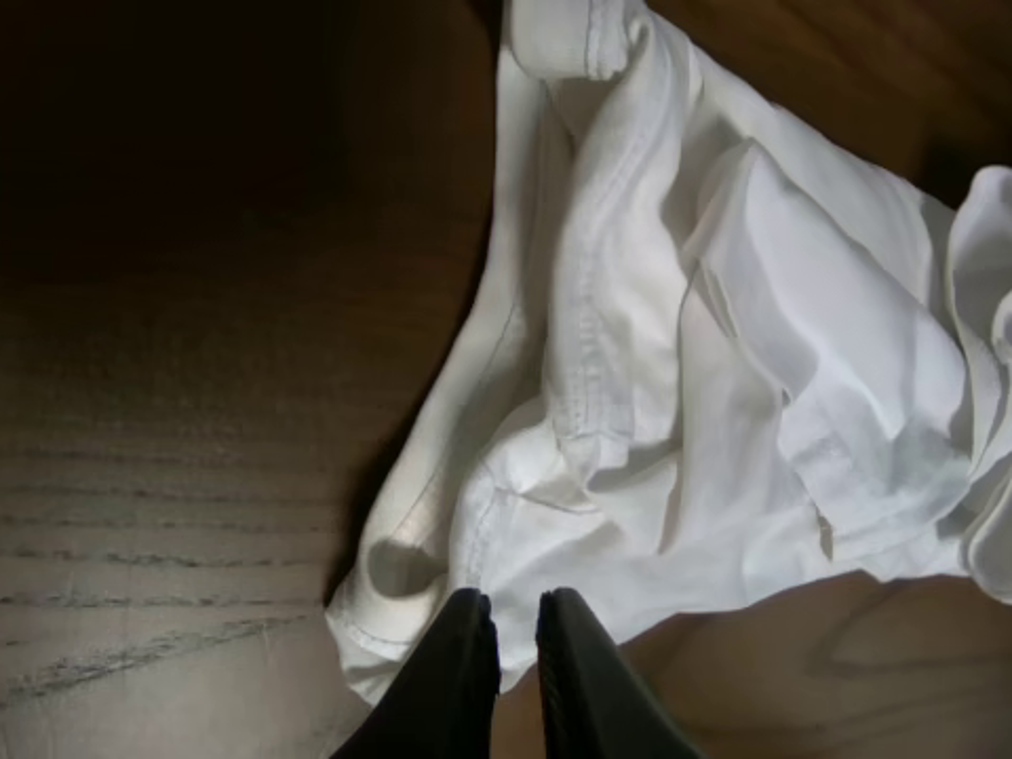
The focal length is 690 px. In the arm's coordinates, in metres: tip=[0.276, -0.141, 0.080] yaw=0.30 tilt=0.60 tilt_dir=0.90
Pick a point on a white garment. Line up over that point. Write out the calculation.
White garment: pixel (800, 380)
Spot straight below the gripper: (336, 469)
Offset right in the image ≈ 0.112 m
Offset up in the image ≈ 0.023 m
Image right, in the arm's axes = (cos(yaw), sin(yaw)) = (cos(0.30), sin(0.30)) = (0.955, 0.296)
Image up, in the arm's axes = (-sin(yaw), cos(yaw)) = (-0.296, 0.955)
Move = offset right * image right + offset up * image up = 0.112 * (0.955, 0.296) + 0.023 * (-0.296, 0.955) = (0.100, 0.055) m
Goal = tip + move = (0.276, -0.141) + (0.100, 0.055) = (0.376, -0.086) m
Distance to move = sqrt(0.100^2 + 0.055^2) = 0.114 m
Lined up to begin with (within 0.02 m)? 0.114 >= 0.02, so no
